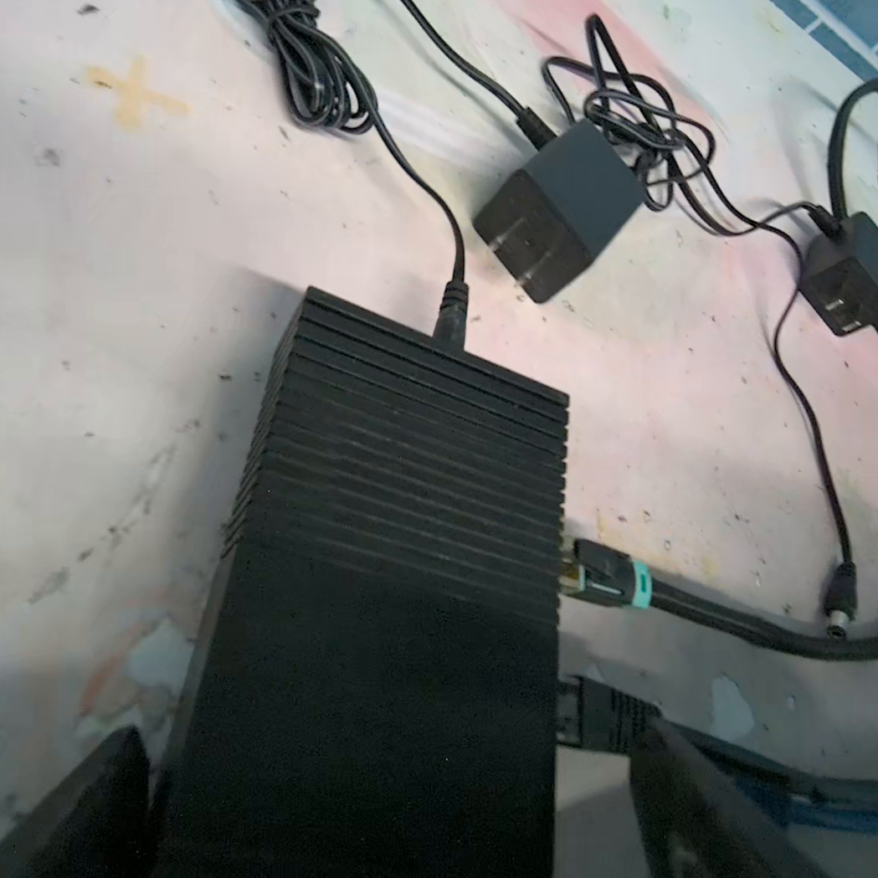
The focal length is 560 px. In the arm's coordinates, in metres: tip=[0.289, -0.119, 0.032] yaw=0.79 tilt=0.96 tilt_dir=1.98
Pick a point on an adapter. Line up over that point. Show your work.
Adapter: at (555, 213)
Going straight down, the gripper lands at: (380, 749)
Gap right in the image: about 0.057 m
Gap up in the image: about 0.127 m
Image right, in the arm's axes = (cos(yaw), sin(yaw)) = (cos(0.79), sin(0.79)) = (0.704, 0.710)
Image up, in the arm's axes = (-sin(yaw), cos(yaw)) = (-0.710, 0.704)
Move = gap right * image right + gap up * image up = 0.057 * (0.704, 0.710) + 0.127 * (-0.710, 0.704) = (-0.050, 0.130) m
Target = tip + move = (0.289, -0.119) + (-0.050, 0.130) = (0.239, 0.011) m
Length of the move = sqrt((-0.050)^2 + 0.130^2) = 0.139 m
Lined up to begin with (within 0.02 m)? 0.139 >= 0.02, so no
